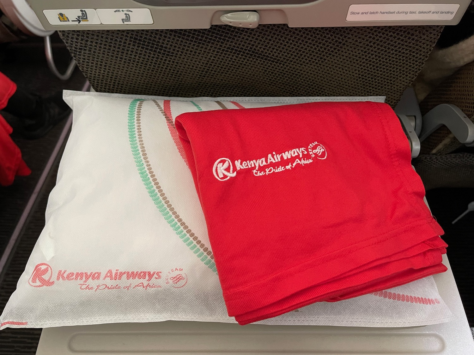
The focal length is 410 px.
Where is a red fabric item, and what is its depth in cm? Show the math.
Location: (308, 204)
Opposite edges: (188, 164), (446, 245)
Apparent size = √((446 - 188)² + (245 - 164)²) = 270 px
Actual size ≈ 27.2 cm
Depth = focal length · actual size / apparent size = 410 · 27.2 / 270 = 41.3 cm
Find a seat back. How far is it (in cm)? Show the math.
Location: (253, 61)
Opposite edges: (76, 58), (426, 56)
Apparent size = √((426 - 76)² + (58 - 56)²) = 350 px
Actual size ≈ 40.7 cm
Depth = focal length · actual size / apparent size = 410 · 40.7 / 350 = 47.7 cm
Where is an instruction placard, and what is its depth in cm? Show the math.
Location: (402, 11)
Opposite edges: (347, 12), (456, 11)
Apparent size = √((456 - 347)² + (12 - 11)²) = 109 px
Actual size ≈ 10.9 cm
Depth = focal length · actual size / apparent size = 410 · 10.9 / 109 = 41.0 cm
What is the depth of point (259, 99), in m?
0.54
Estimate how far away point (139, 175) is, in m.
0.44
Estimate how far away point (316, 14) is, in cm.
41.9
